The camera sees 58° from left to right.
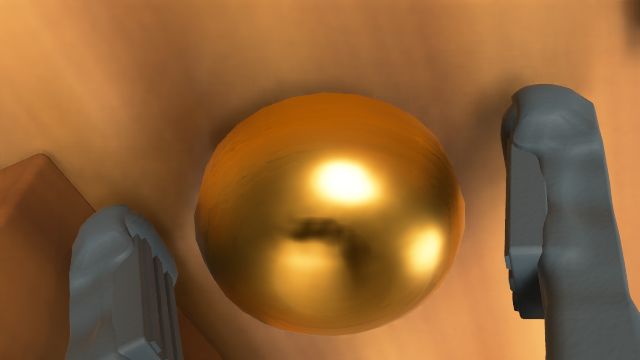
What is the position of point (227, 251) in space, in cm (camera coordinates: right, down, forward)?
(-1.6, 1.3, 10.2)

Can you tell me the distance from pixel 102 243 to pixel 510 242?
0.247ft

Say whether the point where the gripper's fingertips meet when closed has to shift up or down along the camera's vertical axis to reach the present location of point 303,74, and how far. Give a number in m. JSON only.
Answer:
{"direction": "up", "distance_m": 0.023}

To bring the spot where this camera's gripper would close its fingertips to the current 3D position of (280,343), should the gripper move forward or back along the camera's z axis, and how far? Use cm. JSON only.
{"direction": "forward", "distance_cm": 4.2}

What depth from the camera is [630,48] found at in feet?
0.378

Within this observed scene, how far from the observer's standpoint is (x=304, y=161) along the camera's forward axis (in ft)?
0.310

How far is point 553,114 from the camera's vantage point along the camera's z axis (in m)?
0.099

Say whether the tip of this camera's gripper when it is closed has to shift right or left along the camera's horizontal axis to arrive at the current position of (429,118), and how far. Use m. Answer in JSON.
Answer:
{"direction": "right", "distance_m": 0.022}

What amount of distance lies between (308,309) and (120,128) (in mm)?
55

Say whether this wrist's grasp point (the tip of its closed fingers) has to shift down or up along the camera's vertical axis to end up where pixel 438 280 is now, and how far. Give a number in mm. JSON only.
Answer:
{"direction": "down", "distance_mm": 17}

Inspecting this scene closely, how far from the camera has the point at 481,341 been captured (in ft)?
0.546

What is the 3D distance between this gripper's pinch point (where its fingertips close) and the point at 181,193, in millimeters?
34

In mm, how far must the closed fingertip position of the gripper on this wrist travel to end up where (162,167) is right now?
37

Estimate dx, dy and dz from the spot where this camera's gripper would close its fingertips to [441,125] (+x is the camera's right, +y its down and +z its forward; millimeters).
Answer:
(25, -13, 1)

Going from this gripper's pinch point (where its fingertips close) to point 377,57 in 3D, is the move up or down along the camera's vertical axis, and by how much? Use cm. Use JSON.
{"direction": "up", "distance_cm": 2.6}

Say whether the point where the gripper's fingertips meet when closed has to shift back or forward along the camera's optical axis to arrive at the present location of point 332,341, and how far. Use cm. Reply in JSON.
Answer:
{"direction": "forward", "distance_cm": 4.2}

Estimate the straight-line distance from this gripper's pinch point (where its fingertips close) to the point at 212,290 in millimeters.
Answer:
49

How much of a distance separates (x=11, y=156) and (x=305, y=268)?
0.072 meters

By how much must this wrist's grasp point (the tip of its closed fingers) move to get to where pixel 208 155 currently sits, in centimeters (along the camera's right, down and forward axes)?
(-2.5, -0.7, 0.5)

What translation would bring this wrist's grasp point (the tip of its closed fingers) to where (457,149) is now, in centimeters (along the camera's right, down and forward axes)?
(2.9, -0.8, 0.5)
